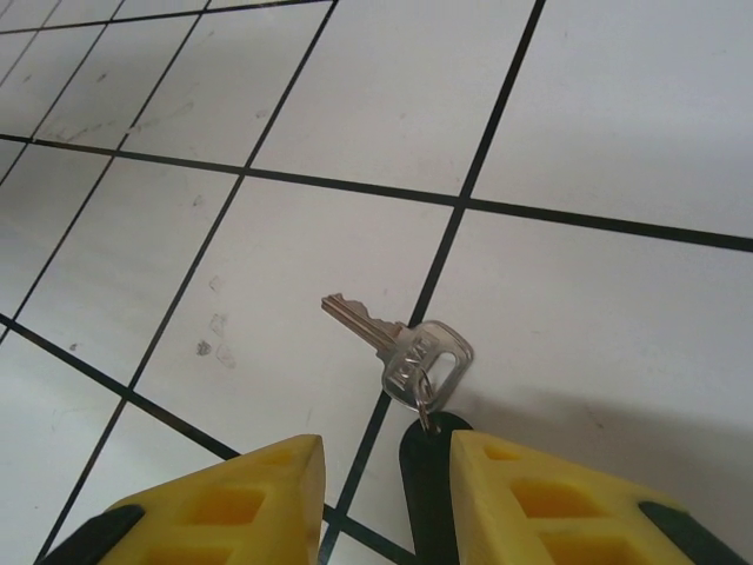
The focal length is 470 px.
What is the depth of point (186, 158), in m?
0.22
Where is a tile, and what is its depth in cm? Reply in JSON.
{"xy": [271, 294], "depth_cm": 16.5}
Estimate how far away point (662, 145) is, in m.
0.13
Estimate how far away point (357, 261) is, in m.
0.15
